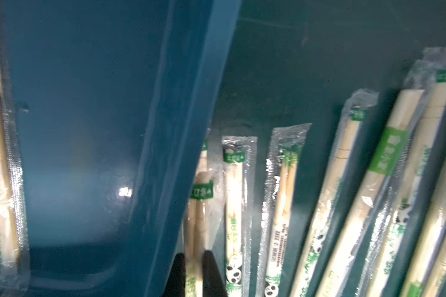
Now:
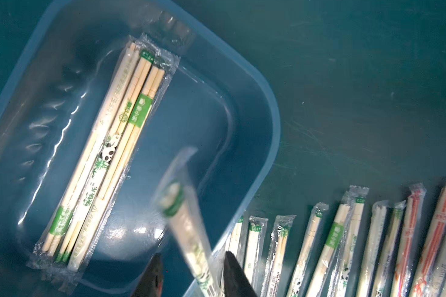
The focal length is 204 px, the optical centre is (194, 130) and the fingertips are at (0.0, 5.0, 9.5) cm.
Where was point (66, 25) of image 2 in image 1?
out of view
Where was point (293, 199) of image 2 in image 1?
[305, 94]
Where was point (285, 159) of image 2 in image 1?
[280, 8]
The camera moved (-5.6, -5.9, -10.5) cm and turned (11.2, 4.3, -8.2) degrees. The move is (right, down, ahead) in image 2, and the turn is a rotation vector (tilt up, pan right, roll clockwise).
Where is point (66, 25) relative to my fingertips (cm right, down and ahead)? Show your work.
In image 1: out of view, so can't triangulate
Depth ≈ 12.8 cm
Right of the camera ≈ -8.0 cm
Down from the camera ≈ -6.2 cm
Offset = (right, down, depth) - fingertips = (-8.0, -6.2, 12.8) - (0.0, 5.0, 9.5) = (-8.0, -11.2, 3.3) cm
Between the fingers? no
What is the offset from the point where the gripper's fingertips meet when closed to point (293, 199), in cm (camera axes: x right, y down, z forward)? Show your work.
In image 1: (305, 94)
Lens distortion: small, but non-square pixels can throw off triangulation
Depth ≈ 22.4 cm
Right of the camera ≈ 10.9 cm
Down from the camera ≈ 7.1 cm
Offset = (right, down, depth) - fingertips = (10.9, 7.1, 22.4) - (0.0, 5.0, 9.5) = (10.9, 2.1, 12.9) cm
Between the fingers? no
